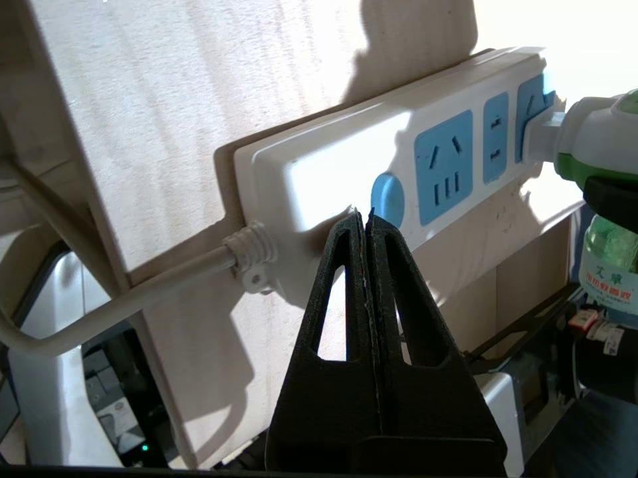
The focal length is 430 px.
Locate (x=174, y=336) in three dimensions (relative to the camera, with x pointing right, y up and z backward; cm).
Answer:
(-4.4, -3.0, -13.1)

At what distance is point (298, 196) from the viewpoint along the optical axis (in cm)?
12.3

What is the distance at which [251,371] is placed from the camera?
0.153 m

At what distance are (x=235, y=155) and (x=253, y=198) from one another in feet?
0.046

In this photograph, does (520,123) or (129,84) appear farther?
(520,123)

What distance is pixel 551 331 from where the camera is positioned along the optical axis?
47.2 centimetres

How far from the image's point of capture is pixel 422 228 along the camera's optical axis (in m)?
0.162

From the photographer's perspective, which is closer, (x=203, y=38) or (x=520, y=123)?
(x=203, y=38)

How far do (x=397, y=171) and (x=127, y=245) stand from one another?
88 millimetres

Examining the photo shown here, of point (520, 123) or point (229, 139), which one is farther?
point (520, 123)

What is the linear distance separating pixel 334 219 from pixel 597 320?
0.472 meters

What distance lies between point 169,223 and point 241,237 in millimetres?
21

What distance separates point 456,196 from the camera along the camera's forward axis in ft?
0.565

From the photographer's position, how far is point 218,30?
0.123 meters

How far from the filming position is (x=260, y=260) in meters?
0.131

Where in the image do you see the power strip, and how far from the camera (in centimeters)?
[324,179], 12.8 centimeters

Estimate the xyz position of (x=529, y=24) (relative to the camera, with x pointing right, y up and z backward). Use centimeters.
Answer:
(11.2, 11.4, -22.6)

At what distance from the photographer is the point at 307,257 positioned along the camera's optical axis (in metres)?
0.130
